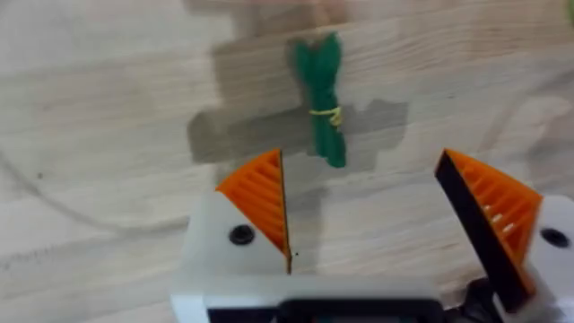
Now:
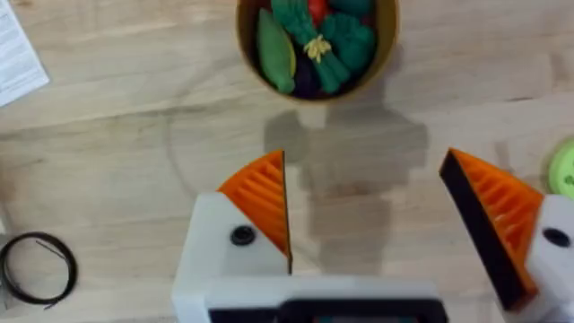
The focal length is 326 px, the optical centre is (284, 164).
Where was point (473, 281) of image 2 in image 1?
[470, 132]
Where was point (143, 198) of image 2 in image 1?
out of view
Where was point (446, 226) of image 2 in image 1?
[451, 58]
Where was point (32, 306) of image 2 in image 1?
out of view
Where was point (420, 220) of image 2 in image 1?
[420, 48]
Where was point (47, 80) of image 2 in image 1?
out of view
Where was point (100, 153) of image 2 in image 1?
out of view
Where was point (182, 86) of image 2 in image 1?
out of view
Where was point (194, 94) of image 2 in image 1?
out of view
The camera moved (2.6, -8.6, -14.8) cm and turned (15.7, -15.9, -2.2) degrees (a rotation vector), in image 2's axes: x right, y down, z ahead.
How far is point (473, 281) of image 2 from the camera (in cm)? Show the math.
Same point in image 1: (470, 132)
Lens distortion: small
With the camera's turn undone = (470, 132) rotated by (-15.7, 15.9, 2.2) degrees = (621, 237)
Parallax in x = 621 - 473 = 148 px
Pixels from centre = 621 - 284 = 337 px
Depth = (focal length · move right - pixels from centre · move ahead) / parallax = (326 · 2.6 - 337 · (-14.8)) / 148 = (847.6 - (-4987.6)) / 148 = 5835.2 / 148 = 39.4 cm
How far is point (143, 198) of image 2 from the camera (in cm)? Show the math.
Same point in image 1: out of view, so can't triangulate
Estimated depth ≈ 42.4 cm
